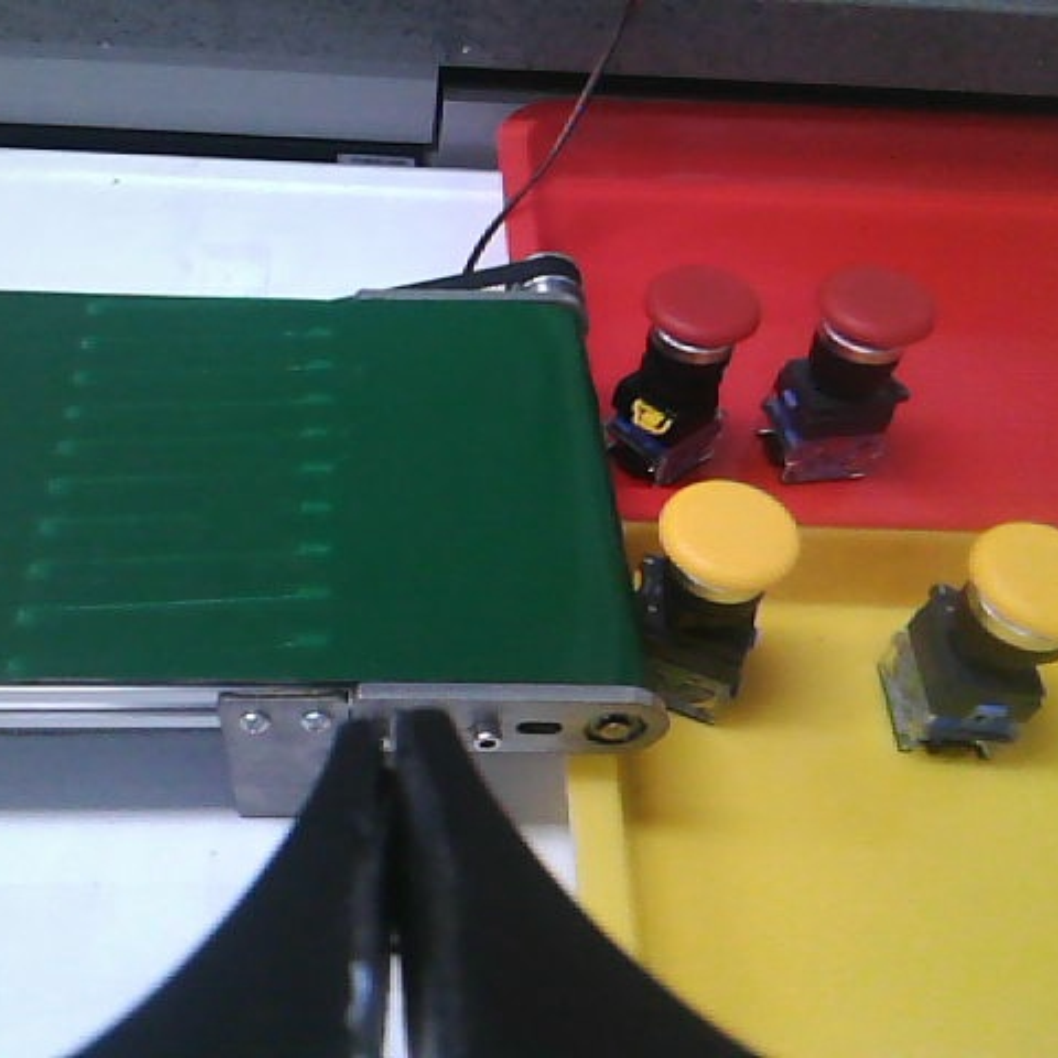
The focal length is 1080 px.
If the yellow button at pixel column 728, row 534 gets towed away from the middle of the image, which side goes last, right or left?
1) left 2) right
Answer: 1)
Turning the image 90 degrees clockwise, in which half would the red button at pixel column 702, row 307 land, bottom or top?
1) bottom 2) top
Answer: 1)
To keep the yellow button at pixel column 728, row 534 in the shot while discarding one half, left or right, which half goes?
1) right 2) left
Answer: 2)
